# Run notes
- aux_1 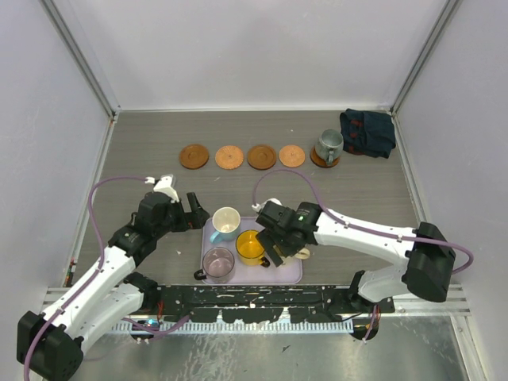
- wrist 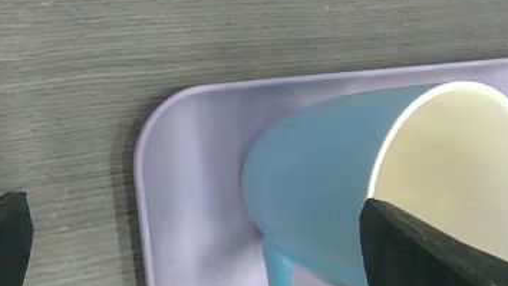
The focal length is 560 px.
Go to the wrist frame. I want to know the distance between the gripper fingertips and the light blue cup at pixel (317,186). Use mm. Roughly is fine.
60 millimetres
